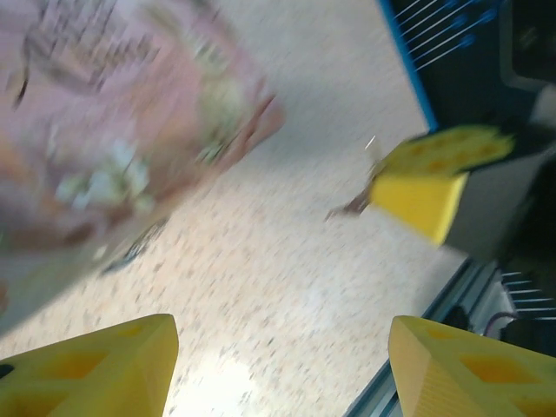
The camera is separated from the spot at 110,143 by 14.7 cm.
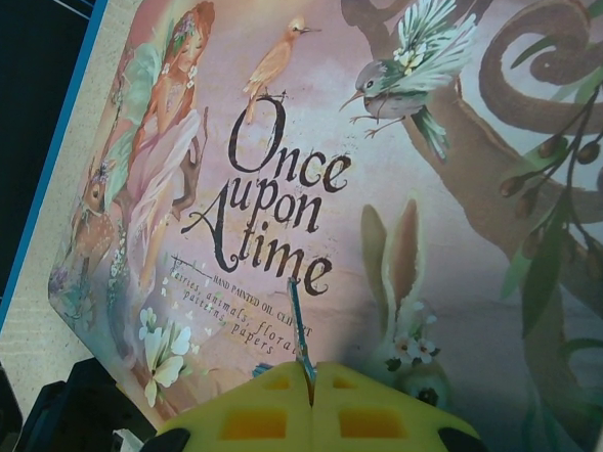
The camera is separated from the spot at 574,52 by 7.8 cm.
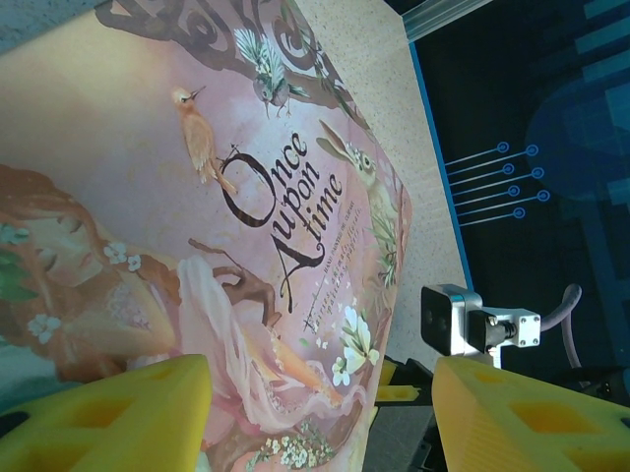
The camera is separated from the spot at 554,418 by 6.8 cm.
